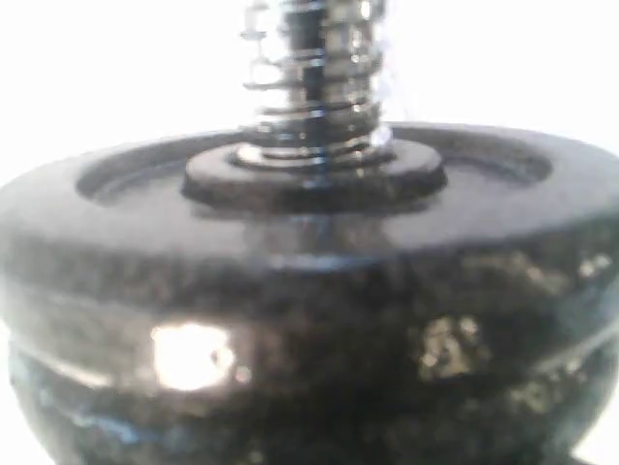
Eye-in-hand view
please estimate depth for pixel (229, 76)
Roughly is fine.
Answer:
21 centimeters
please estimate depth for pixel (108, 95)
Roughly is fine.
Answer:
21 centimeters
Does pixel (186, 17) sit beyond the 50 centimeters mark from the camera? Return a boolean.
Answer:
false
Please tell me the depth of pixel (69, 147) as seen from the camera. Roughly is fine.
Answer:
21 centimeters
